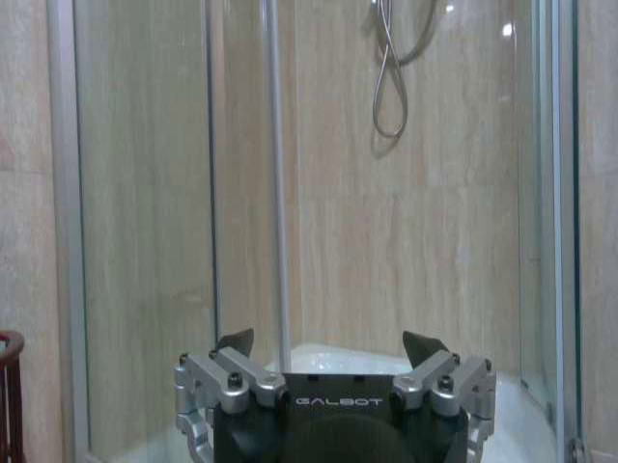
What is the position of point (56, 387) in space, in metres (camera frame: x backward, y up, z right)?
(-0.574, -0.208, -0.476)

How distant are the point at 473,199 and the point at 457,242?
0.117 m

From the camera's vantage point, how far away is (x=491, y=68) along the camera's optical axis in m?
1.013

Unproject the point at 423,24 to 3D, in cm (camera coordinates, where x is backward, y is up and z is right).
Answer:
(-110.2, 55.8, 37.8)

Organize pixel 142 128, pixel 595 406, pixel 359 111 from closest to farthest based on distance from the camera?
pixel 142 128
pixel 595 406
pixel 359 111

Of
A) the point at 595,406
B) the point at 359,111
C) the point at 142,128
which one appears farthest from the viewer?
the point at 359,111

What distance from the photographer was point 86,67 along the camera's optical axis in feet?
1.979

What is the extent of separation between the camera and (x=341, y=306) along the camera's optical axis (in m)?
1.214

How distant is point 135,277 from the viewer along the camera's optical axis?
0.592m

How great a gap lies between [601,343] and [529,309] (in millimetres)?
190

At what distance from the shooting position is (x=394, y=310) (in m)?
1.129

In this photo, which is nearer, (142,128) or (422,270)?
(142,128)

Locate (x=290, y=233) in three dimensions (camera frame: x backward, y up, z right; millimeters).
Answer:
(-1220, 7, -97)

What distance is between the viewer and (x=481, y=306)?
101.0 cm

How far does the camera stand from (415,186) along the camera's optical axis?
3.622ft

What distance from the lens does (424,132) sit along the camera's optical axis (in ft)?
3.593

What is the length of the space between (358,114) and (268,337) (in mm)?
696

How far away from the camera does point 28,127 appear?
1.812 feet

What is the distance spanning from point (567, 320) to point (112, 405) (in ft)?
2.898

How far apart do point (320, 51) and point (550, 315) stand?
103.4cm

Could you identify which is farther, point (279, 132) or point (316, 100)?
point (316, 100)

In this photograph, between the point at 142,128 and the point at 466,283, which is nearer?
the point at 142,128

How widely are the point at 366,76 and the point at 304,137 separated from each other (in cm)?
29.5
